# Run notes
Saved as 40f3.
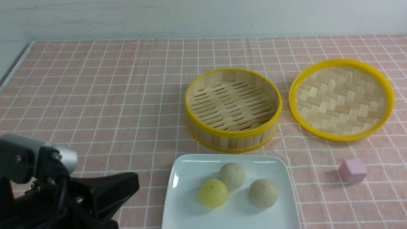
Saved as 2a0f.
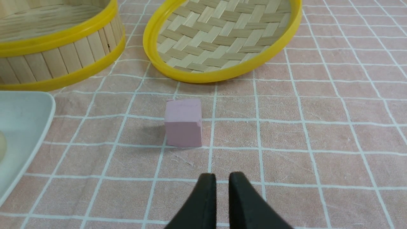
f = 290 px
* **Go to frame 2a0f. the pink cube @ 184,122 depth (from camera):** 266 mm.
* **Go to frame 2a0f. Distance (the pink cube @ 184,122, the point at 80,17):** 311 mm.
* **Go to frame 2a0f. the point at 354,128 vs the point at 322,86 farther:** The point at 322,86.
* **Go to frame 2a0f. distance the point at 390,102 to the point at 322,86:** 76 mm.
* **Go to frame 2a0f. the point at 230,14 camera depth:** 439 mm.
